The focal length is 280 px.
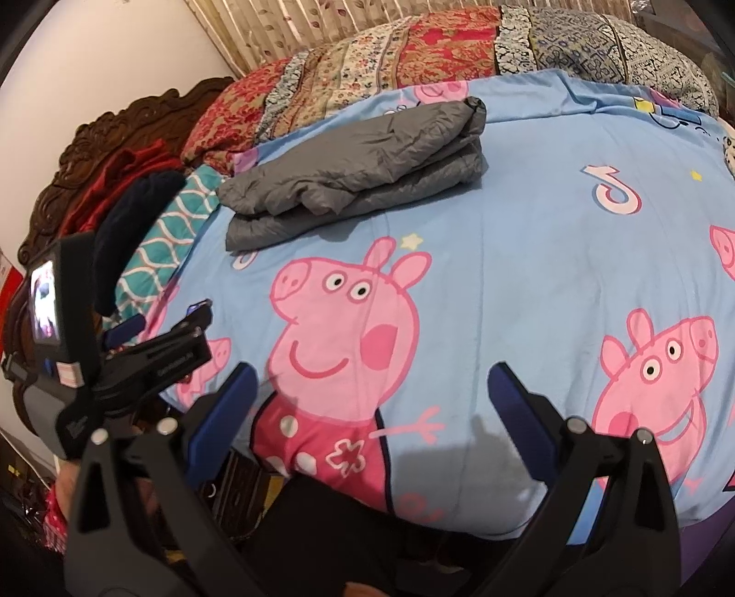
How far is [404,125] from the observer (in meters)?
0.333

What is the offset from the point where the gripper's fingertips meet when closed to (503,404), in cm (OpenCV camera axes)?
(5.1, 0.8, -3.3)

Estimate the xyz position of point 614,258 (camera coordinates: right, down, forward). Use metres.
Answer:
(0.247, -0.033, 0.208)

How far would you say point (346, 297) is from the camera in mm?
330

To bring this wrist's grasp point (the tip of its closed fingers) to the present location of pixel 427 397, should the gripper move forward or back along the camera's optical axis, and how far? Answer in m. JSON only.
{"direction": "forward", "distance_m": 0.097}

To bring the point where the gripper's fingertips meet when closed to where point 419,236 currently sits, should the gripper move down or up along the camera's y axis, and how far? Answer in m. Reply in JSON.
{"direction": "up", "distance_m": 0.104}

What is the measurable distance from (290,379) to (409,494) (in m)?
0.173

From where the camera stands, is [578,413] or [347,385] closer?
[578,413]

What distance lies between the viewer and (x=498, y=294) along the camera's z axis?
0.254 m

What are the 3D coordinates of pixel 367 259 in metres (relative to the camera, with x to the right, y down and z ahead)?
(-0.005, -0.040, 0.351)

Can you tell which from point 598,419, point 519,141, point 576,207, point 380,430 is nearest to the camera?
point 598,419

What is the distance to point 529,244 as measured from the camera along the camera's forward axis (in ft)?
0.881

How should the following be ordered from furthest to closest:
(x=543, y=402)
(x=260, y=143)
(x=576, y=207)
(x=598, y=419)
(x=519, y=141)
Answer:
(x=260, y=143) > (x=519, y=141) > (x=576, y=207) > (x=598, y=419) > (x=543, y=402)

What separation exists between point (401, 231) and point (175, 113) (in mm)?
1229

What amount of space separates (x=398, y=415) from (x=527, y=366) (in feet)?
0.387

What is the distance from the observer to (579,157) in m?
0.298

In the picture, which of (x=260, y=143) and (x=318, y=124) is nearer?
(x=318, y=124)

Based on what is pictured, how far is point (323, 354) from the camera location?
29.4 cm

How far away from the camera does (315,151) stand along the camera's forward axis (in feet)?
1.278

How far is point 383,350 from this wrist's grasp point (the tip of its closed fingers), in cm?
14.5

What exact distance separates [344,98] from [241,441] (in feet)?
2.328

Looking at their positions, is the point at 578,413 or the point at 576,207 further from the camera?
the point at 576,207

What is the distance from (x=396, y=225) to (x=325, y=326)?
162 millimetres

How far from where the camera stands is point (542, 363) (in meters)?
0.199

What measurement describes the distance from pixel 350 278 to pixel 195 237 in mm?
572

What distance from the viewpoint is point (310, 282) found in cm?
36.5

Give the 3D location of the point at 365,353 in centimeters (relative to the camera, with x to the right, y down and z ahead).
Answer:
(-0.6, 6.2, 27.7)
